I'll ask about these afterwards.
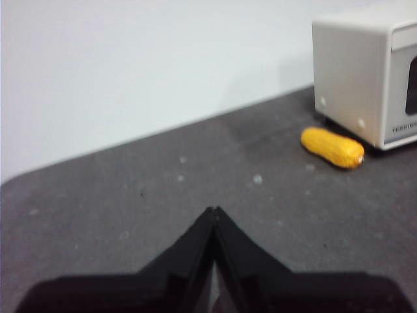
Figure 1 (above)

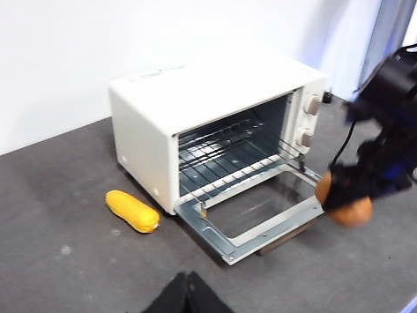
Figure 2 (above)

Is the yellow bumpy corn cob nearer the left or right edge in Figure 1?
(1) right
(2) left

1

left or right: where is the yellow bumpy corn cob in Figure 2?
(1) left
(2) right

1

